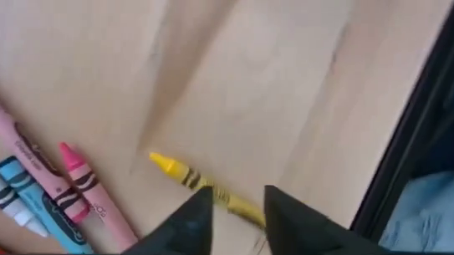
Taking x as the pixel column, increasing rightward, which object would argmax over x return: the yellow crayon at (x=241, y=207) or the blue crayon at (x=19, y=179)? the yellow crayon
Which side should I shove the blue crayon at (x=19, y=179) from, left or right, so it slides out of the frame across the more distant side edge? left
